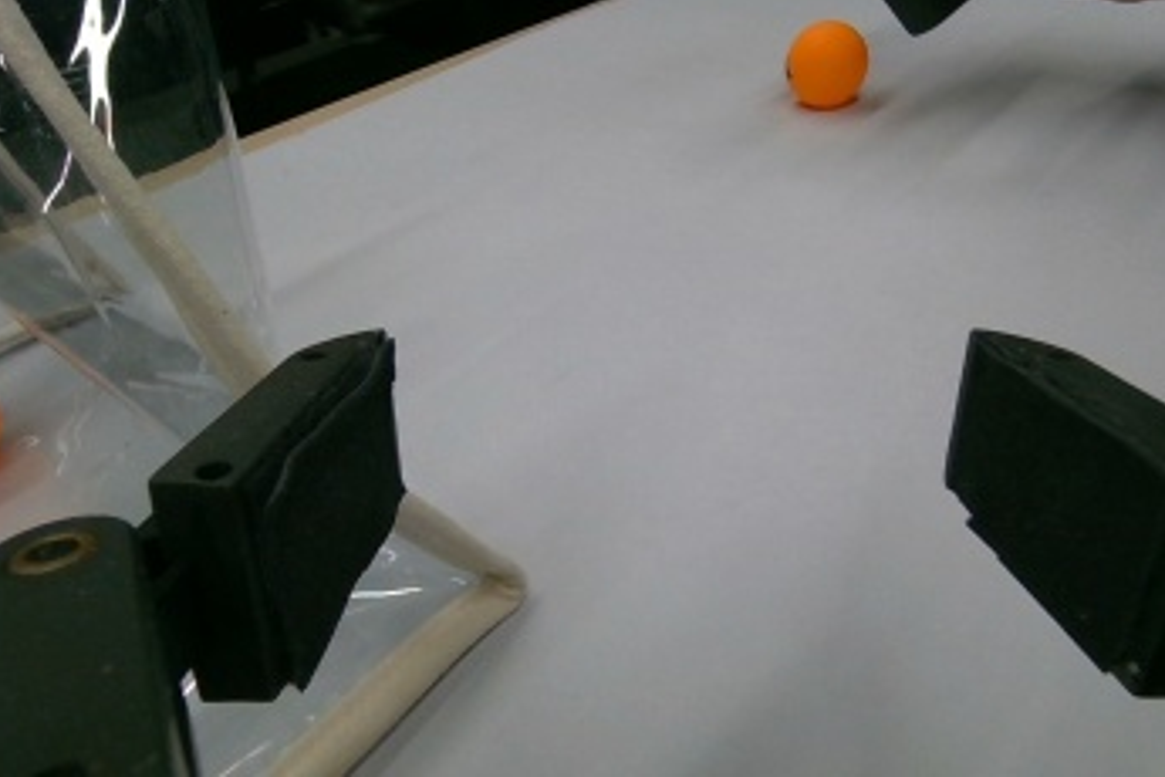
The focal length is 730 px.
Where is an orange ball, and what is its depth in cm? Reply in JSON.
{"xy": [825, 69], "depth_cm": 35.3}
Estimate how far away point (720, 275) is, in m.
0.27
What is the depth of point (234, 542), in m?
0.07
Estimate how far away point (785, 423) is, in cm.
20.4
